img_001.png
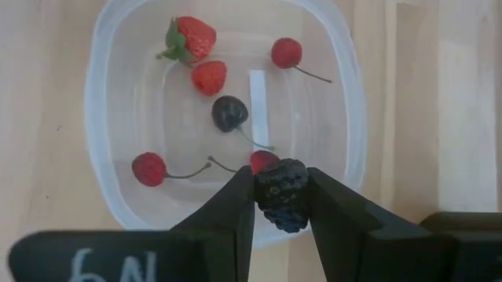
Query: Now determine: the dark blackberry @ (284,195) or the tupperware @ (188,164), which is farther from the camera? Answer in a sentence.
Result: The more distant is the tupperware.
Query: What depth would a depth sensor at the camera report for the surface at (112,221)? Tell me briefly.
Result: 7.1 inches.
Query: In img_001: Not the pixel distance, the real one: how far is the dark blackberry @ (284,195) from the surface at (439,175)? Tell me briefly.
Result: ~8.6 inches
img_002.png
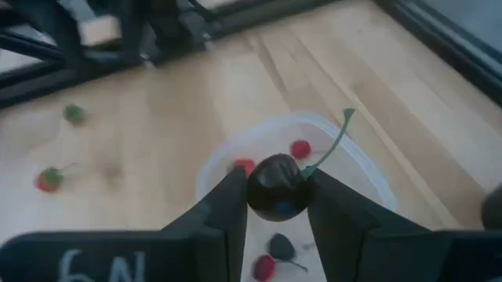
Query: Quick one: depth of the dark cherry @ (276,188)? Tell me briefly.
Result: 3.7 inches, roughly.
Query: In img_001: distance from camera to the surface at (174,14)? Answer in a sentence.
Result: Its depth is about 7.5 inches.
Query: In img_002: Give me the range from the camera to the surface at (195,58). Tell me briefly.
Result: Looks like 16.7 inches.
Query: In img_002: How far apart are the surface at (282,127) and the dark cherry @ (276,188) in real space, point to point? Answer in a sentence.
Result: I'd say 8.7 inches.
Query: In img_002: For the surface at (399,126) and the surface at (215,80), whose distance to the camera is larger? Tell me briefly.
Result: the surface at (215,80)
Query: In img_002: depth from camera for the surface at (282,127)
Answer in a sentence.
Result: It's about 12.2 inches away.
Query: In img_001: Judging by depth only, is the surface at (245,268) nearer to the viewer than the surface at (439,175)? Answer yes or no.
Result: yes
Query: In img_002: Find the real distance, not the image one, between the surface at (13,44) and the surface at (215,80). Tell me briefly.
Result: Somewhere around 10.6 inches.
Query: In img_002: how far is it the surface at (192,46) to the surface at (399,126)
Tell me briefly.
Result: 13.2 inches or so.
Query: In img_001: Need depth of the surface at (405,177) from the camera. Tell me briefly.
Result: About 8.9 inches from the camera.
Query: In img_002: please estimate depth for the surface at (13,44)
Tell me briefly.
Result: Depth: 13.1 inches.
